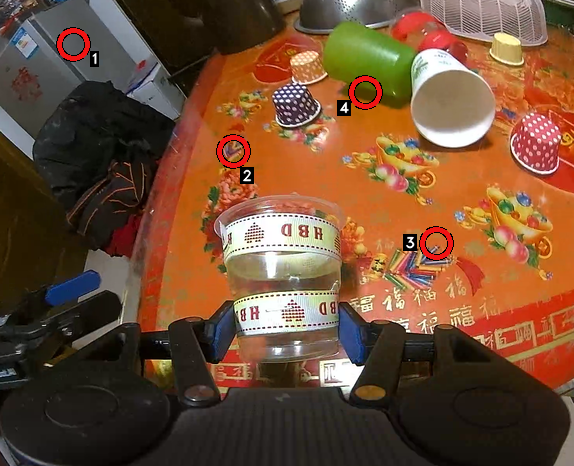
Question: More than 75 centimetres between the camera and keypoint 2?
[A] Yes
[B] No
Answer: [B]

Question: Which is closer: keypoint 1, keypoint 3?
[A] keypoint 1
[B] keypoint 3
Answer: [B]

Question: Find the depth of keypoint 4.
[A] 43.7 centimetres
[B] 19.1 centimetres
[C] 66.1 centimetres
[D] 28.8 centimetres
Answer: [D]

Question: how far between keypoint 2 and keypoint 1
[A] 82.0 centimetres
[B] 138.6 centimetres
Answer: [B]

